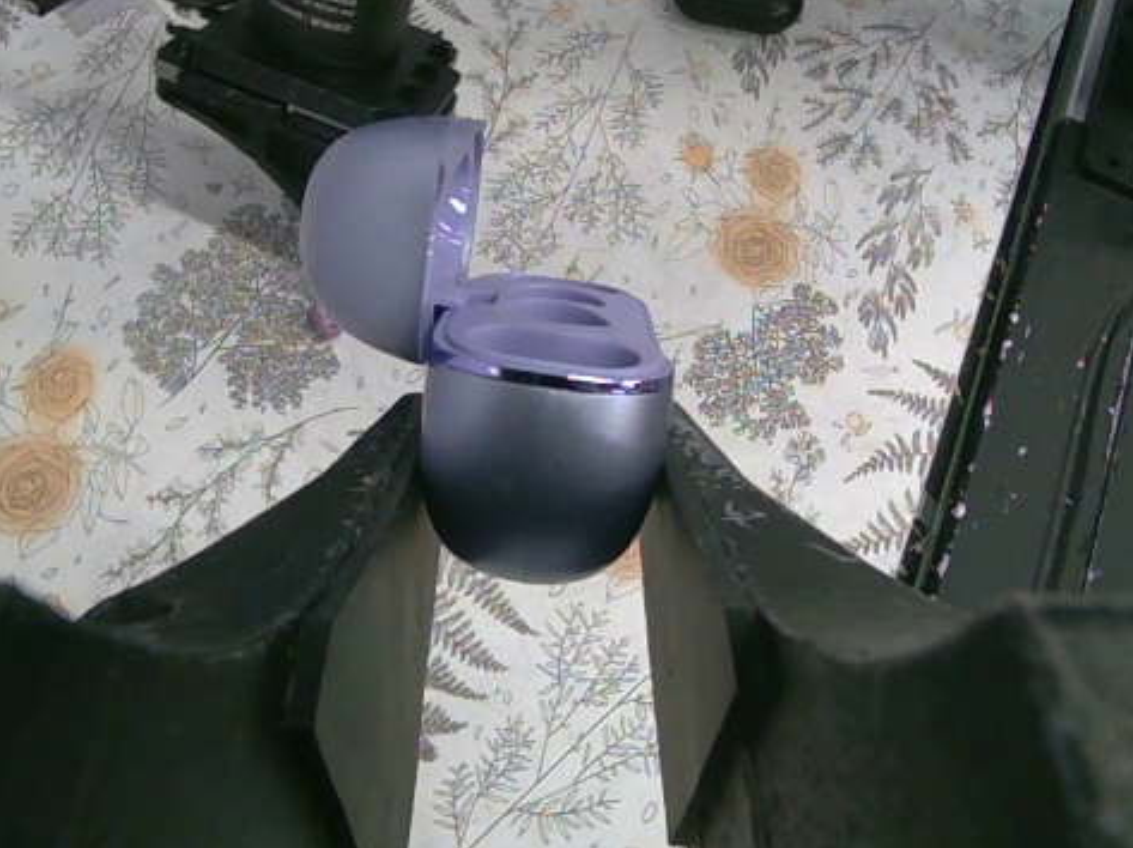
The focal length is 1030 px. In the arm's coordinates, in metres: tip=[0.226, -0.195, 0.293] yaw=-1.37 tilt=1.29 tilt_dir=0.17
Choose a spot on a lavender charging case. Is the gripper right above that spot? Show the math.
Lavender charging case: at (552, 374)
Where the gripper would land: (538, 420)
Gap right in the image ≈ -0.003 m
Gap up in the image ≈ -0.010 m (measured parallel to the ground, though from here the point appears above the landing spot)
Image right, in the arm's axes = (cos(yaw), sin(yaw)) = (cos(-1.37), sin(-1.37)) = (0.199, -0.980)
Image up, in the arm's axes = (-sin(yaw), cos(yaw)) = (0.980, 0.199)
Move = gap right × image right + gap up × image up = -0.003 × (0.199, -0.980) + (-0.010) × (0.980, 0.199) = (-0.010, 0.001) m
Target = tip + move = (0.226, -0.195) + (-0.010, 0.001) = (0.216, -0.194) m
Distance to move = √((-0.010)² + 0.001²) = 0.010 m
Lined up (within 0.02 m)? 0.010 < 0.02, so yes
